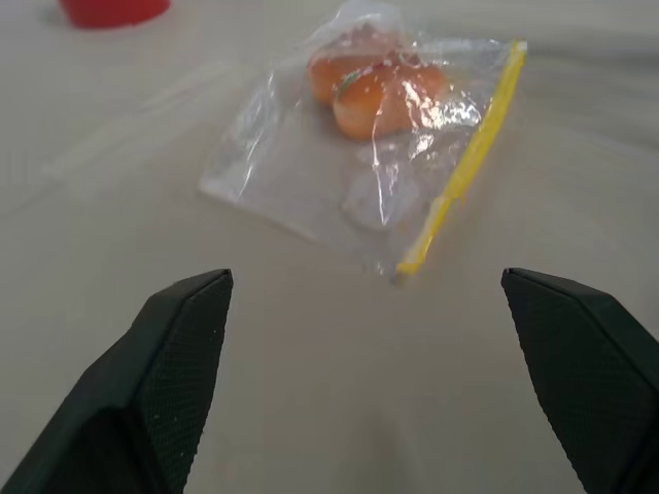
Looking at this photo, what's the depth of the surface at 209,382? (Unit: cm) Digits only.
8.3
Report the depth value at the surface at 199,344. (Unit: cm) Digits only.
7.7
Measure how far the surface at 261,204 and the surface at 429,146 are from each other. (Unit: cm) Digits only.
10.4
